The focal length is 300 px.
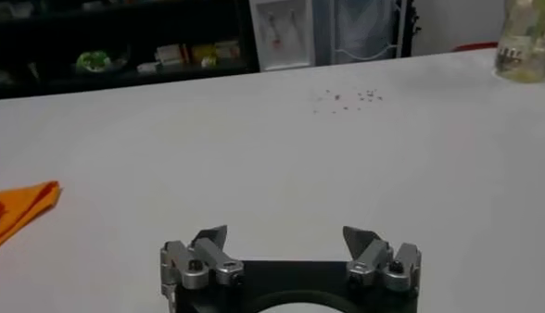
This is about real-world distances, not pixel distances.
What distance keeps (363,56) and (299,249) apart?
1875 millimetres

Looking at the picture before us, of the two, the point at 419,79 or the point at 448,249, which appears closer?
the point at 448,249

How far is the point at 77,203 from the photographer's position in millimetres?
388

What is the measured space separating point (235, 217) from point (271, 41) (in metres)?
1.42

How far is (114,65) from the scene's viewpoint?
186.4 cm

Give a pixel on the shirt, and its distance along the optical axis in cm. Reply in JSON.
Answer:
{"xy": [12, 210], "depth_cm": 38.6}

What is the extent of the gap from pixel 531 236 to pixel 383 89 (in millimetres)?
325

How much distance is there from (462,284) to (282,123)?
317 mm

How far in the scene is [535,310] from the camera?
215 mm

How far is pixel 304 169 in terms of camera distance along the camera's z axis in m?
0.38

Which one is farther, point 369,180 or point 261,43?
point 261,43

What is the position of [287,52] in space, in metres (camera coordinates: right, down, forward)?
(0.081, -0.552, 1.616)

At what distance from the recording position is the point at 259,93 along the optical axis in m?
0.58

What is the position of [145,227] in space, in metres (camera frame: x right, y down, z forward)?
(-0.142, 0.079, 0.335)

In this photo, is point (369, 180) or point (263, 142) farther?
point (263, 142)

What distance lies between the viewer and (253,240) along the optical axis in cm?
30.0

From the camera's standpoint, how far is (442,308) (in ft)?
0.73

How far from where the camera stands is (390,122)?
0.44 m
